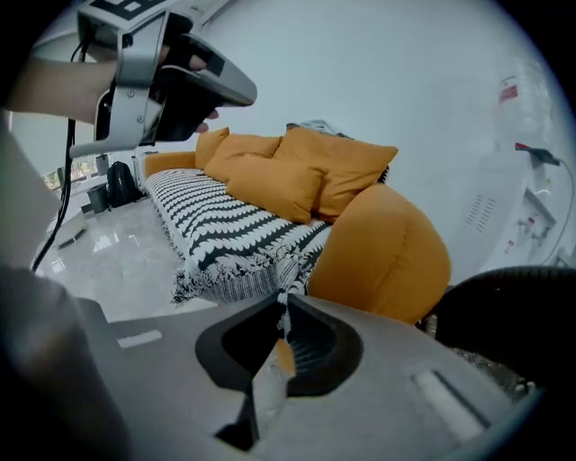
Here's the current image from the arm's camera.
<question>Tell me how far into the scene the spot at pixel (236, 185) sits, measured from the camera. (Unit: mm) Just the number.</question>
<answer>447</answer>
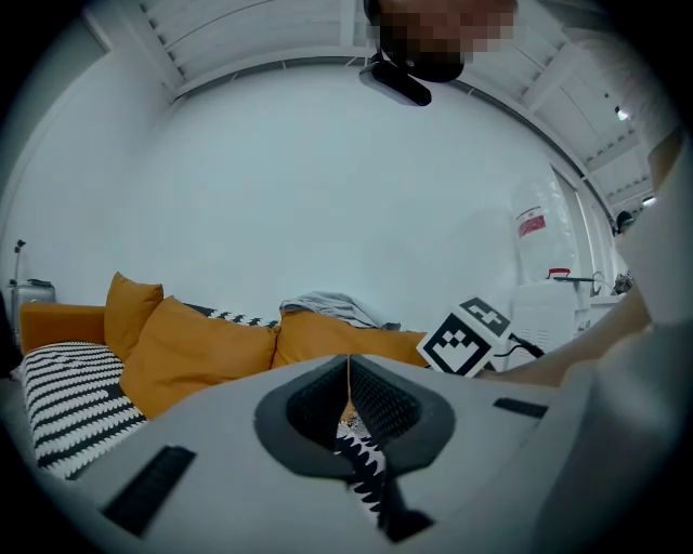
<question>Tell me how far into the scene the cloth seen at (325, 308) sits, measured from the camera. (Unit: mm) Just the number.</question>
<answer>462</answer>
